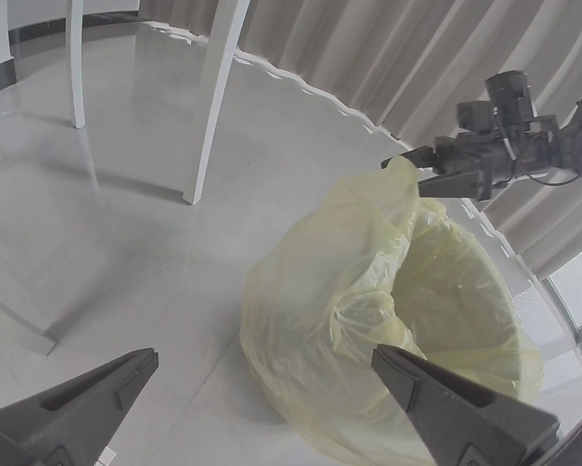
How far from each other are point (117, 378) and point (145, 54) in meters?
1.286

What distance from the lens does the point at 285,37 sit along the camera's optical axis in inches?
41.71

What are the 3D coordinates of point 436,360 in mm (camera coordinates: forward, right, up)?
(250, 184, -155)

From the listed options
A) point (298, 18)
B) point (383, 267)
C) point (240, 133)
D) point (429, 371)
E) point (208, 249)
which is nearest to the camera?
point (429, 371)

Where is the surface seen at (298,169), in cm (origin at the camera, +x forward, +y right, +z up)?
(63.7, 2.1, 17.3)

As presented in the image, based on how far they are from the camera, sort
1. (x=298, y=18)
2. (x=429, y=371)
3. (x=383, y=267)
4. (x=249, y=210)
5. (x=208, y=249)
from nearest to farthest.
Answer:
(x=429, y=371) < (x=383, y=267) < (x=208, y=249) < (x=249, y=210) < (x=298, y=18)

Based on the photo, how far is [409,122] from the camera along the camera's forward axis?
1.162 meters

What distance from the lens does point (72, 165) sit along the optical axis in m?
0.339

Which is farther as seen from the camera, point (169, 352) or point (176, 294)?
point (176, 294)

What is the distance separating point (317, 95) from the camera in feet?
3.965

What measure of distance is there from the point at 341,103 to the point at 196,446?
145.7cm

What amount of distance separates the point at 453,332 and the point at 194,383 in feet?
1.076

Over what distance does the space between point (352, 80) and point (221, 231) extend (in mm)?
1173

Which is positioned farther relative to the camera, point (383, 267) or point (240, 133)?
point (240, 133)

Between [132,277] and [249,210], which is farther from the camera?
[249,210]

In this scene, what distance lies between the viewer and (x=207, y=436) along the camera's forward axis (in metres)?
0.219

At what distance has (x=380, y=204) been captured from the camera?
17.0cm

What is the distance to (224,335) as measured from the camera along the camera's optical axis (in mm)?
308

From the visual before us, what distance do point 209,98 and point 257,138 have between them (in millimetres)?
389

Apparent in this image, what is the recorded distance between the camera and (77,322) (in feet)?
0.722

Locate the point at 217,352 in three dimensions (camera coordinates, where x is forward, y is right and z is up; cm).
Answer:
(28.9, -9.7, -16.4)

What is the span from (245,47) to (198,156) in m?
1.286

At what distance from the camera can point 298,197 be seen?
561mm
